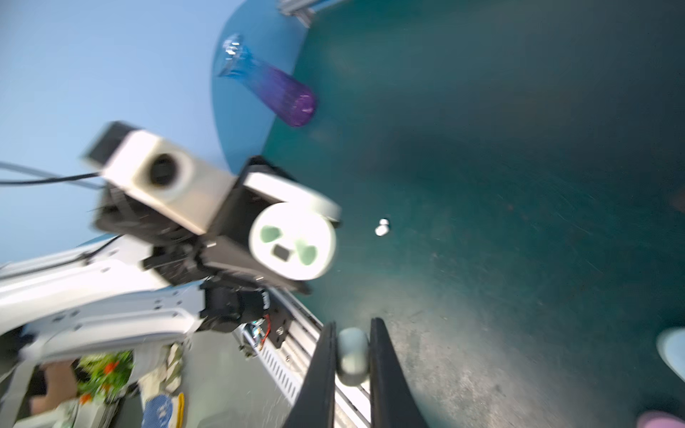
Relative to the camera, pixel (318,58) sits at a depth of 68.1 cm.
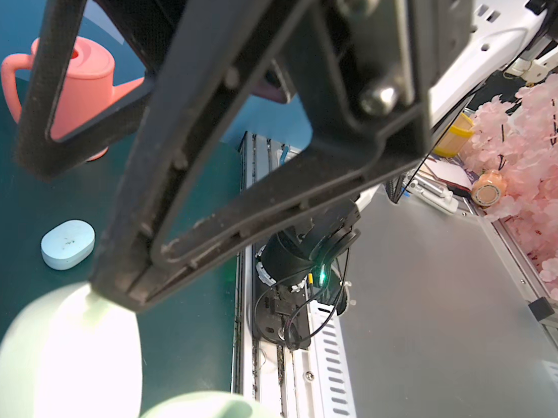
Relative to the camera, pixel (512,248) sits at a depth of 80.9 cm.
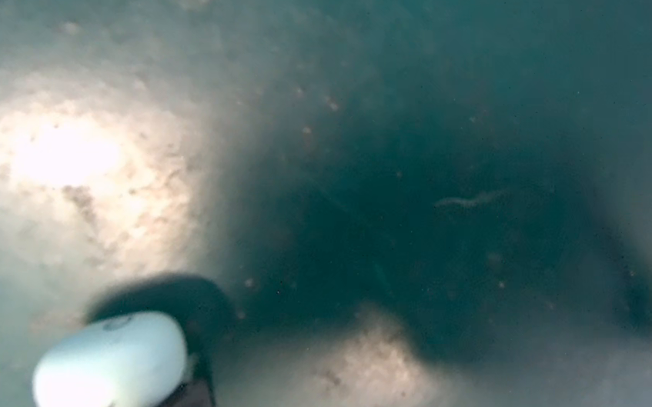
Relative to the camera, pixel (24,275) sits at a depth of 10.6 cm.
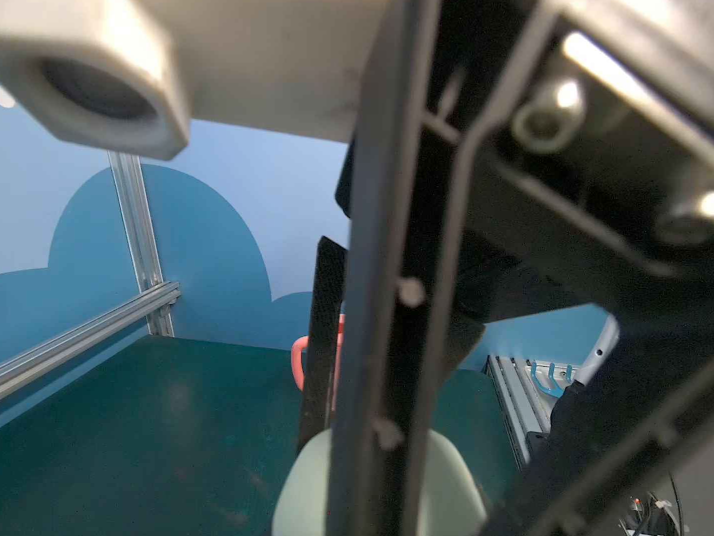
Relative to the camera, pixel (287,29) sits at a depth of 6.2 cm.
